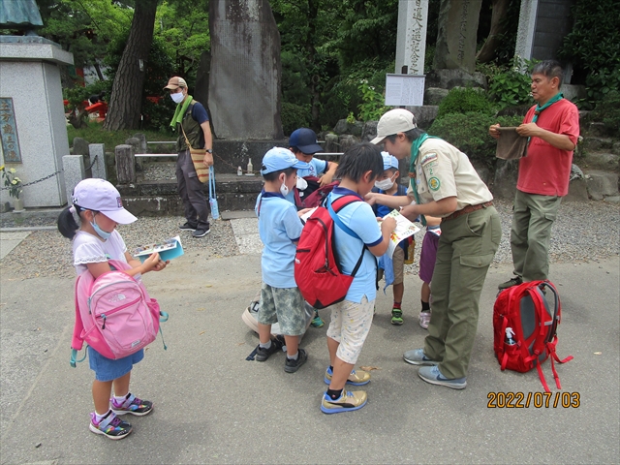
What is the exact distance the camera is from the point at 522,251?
4.03 meters

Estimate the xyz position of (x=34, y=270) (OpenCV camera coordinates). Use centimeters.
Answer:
(-281, 39, 457)

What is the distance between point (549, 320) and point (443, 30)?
966cm

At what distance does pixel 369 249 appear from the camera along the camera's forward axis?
2375mm

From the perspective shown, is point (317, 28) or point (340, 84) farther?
point (317, 28)

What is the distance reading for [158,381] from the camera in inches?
112

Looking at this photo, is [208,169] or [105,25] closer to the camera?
[208,169]

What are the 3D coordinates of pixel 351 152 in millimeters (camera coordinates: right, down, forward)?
(218, -423, 2371)

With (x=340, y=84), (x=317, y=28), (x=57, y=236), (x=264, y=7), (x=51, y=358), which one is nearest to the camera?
(x=51, y=358)

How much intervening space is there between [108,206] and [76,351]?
76cm

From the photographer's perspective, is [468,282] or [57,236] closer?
[468,282]

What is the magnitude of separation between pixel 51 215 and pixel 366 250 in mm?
5562

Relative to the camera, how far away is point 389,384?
2.85m

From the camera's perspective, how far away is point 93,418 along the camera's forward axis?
7.72 ft

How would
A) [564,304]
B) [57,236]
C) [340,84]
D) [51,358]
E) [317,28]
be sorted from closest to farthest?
1. [51,358]
2. [564,304]
3. [57,236]
4. [340,84]
5. [317,28]

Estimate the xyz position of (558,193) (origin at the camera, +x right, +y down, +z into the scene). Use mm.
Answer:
(2050, -324, 3695)

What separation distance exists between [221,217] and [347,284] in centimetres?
443

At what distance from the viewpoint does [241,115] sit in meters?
7.81

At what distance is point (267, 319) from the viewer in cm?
300

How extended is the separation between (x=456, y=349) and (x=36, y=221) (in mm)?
5841

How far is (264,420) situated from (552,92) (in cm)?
329

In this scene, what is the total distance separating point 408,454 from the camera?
2.28 m

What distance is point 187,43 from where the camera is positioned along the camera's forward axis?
49.0 ft
